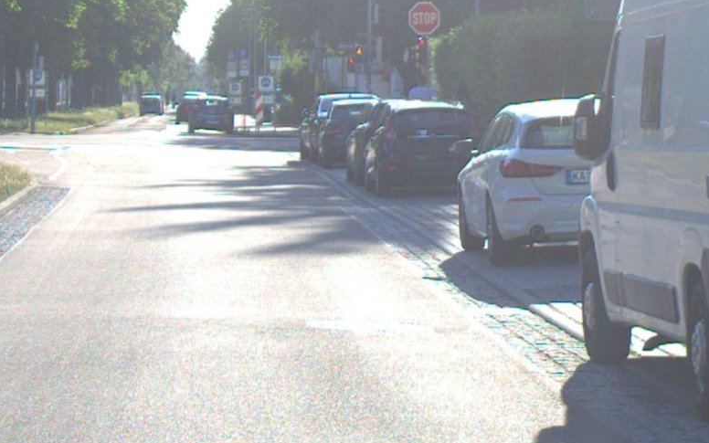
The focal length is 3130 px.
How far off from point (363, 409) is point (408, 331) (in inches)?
205

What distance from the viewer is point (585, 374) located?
57.5ft

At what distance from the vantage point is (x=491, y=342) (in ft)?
64.6

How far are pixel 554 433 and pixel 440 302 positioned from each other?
9.17 metres

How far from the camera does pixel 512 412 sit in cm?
1512

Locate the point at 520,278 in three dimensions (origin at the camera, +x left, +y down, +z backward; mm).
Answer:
(-1400, 473, -26614)

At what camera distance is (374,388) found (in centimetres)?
1613

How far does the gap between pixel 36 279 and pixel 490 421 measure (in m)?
11.2

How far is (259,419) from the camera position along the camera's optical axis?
14186 mm

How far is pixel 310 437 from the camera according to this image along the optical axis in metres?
13.6

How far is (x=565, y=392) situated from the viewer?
53.7 feet

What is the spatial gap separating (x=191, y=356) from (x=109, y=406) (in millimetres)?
3064

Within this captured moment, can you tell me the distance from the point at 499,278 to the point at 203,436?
13455 millimetres

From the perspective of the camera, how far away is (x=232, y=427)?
14021 millimetres

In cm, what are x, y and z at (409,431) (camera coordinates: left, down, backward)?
(-25, 93, -1395)

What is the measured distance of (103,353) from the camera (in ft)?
59.6

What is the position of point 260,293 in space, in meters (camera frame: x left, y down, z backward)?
(0.70, 0.54, -23.53)
